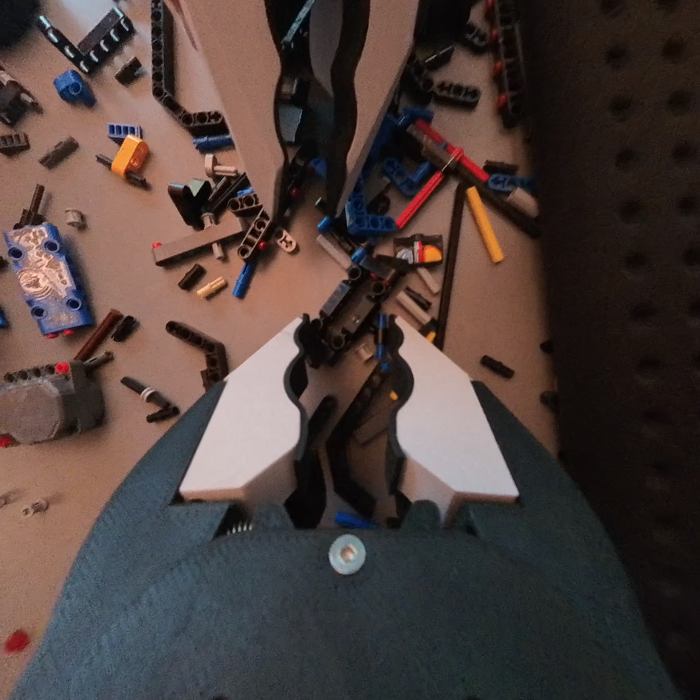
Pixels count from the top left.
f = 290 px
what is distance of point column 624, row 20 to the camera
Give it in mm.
123 mm
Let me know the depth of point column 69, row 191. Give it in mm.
170 mm
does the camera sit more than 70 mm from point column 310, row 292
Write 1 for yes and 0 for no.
1
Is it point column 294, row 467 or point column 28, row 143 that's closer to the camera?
Point column 294, row 467
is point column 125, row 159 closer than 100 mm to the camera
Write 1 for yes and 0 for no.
0
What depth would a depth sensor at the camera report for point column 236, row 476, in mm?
65 mm
